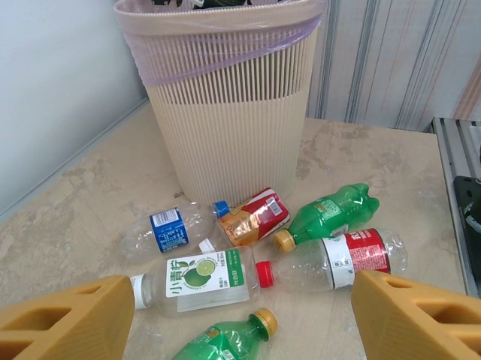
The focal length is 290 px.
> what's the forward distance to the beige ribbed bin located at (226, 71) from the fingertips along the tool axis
0.270 m
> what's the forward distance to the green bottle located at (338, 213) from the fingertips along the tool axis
0.264 m
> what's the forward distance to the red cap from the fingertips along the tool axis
0.205 m
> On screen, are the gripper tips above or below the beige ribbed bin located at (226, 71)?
Below
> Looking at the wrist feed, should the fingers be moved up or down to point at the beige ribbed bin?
Up
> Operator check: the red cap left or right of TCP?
Right
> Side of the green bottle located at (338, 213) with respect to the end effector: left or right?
Right
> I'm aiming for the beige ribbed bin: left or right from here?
Left
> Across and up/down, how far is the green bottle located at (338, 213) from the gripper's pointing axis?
Right by 0.133 m / down by 0.143 m
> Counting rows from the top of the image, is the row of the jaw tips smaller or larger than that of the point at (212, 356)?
Smaller
